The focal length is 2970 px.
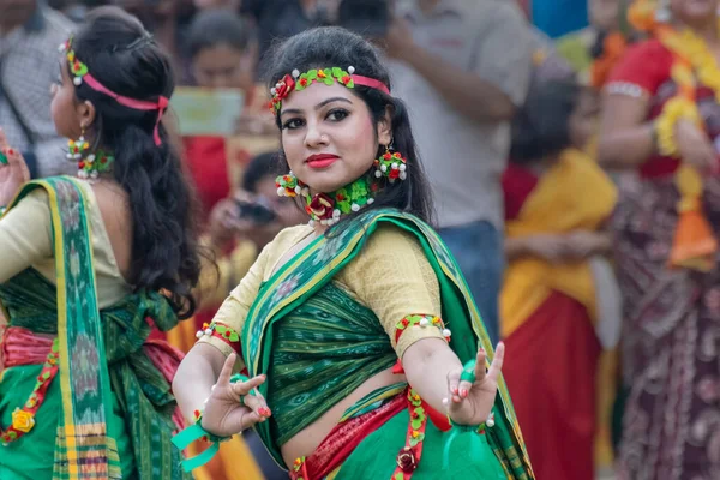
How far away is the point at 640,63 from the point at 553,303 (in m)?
1.68

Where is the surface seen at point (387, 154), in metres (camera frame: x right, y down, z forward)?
(0.06, -0.20, 6.96)

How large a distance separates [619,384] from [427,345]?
8.81 m

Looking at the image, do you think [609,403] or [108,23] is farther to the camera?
[609,403]

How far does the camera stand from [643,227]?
12781 millimetres

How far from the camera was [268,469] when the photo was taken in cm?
1218

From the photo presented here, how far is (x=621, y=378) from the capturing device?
48.7ft

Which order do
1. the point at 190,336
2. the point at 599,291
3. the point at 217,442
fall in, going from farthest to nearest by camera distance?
the point at 599,291
the point at 190,336
the point at 217,442

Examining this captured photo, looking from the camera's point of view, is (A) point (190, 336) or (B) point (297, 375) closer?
(B) point (297, 375)

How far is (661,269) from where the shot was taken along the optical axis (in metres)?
12.6

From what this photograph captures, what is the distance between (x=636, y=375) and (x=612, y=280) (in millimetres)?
1626

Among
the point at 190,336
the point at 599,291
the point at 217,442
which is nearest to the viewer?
the point at 217,442

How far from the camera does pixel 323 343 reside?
262 inches

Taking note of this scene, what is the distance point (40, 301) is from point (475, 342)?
1926 millimetres

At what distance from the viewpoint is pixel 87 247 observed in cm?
796

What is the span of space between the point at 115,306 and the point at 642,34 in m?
7.09

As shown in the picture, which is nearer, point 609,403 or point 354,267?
point 354,267

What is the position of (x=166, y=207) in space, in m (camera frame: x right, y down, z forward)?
(-0.57, -0.10, 8.72)

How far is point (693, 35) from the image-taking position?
40.9 ft

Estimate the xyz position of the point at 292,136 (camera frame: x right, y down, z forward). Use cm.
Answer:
(-16, -24, 690)

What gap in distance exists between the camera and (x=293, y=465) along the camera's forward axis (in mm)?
6781

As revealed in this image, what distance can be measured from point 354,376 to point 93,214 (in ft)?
5.61

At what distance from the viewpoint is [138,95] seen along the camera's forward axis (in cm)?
862
